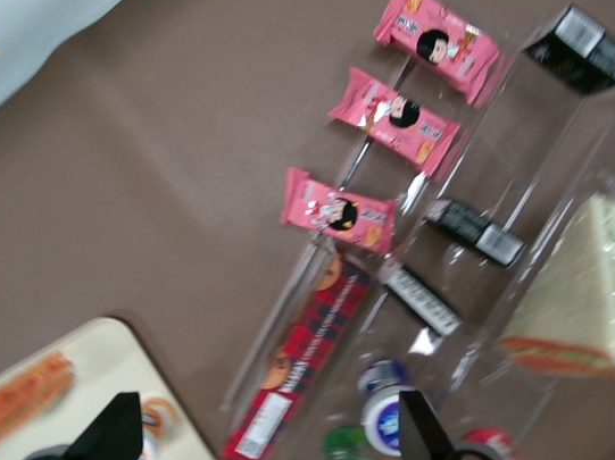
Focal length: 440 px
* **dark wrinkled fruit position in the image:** No dark wrinkled fruit visible.
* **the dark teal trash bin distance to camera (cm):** Can't see any dark teal trash bin.
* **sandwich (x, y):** column 22, row 396
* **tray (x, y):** column 104, row 352
